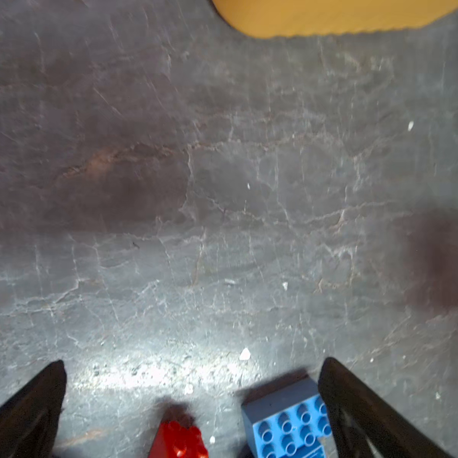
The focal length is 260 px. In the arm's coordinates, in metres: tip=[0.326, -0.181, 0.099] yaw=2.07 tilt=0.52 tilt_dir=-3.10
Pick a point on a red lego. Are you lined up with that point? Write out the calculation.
Red lego: pixel (178, 442)
Going straight down, the gripper lands at: (158, 303)
Gap right in the image ≈ 0.012 m
Gap up in the image ≈ -0.083 m
Image right, in the arm's axes = (cos(yaw), sin(yaw)) = (cos(2.07), sin(2.07)) = (-0.479, 0.878)
Image up, in the arm's axes = (-sin(yaw), cos(yaw)) = (-0.878, -0.479)
Move = gap right × image right + gap up × image up = 0.012 × (-0.479, 0.878) + (-0.083) × (-0.878, -0.479) = (0.067, 0.050) m
Target = tip + move = (0.326, -0.181) + (0.067, 0.050) = (0.393, -0.131) m
Distance to move = √(0.067² + 0.050²) = 0.084 m
Lined up (within 0.02 m)? 0.084 ≥ 0.02, so no
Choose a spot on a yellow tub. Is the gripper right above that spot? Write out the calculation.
Yellow tub: pixel (260, 18)
Going straight down, the gripper lands at: (158, 303)
Gap right in the image ≈ 0.060 m
Gap up in the image ≈ 0.176 m
Image right, in the arm's axes = (cos(yaw), sin(yaw)) = (cos(2.07), sin(2.07)) = (-0.479, 0.878)
Image up, in the arm's axes = (-sin(yaw), cos(yaw)) = (-0.878, -0.479)
Move = gap right × image right + gap up × image up = 0.060 × (-0.479, 0.878) + 0.176 × (-0.878, -0.479) = (-0.183, -0.032) m
Target = tip + move = (0.326, -0.181) + (-0.183, -0.032) = (0.143, -0.213) m
Distance to move = √((-0.183)² + (-0.032)²) = 0.186 m
Lined up (within 0.02 m)? 0.186 ≥ 0.02, so no
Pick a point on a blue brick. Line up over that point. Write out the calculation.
Blue brick: pixel (285, 418)
Going straight down, the gripper lands at: (158, 303)
Gap right in the image ≈ 0.089 m
Gap up in the image ≈ -0.078 m
Image right, in the arm's axes = (cos(yaw), sin(yaw)) = (cos(2.07), sin(2.07)) = (-0.479, 0.878)
Image up, in the arm's axes = (-sin(yaw), cos(yaw)) = (-0.878, -0.479)
Move = gap right × image right + gap up × image up = 0.089 × (-0.479, 0.878) + (-0.078) × (-0.878, -0.479) = (0.026, 0.116) m
Target = tip + move = (0.326, -0.181) + (0.026, 0.116) = (0.352, -0.065) m
Distance to move = √(0.026² + 0.116²) = 0.119 m
Lined up before moving (within 0.02 m)? 0.119 ≥ 0.02, so no
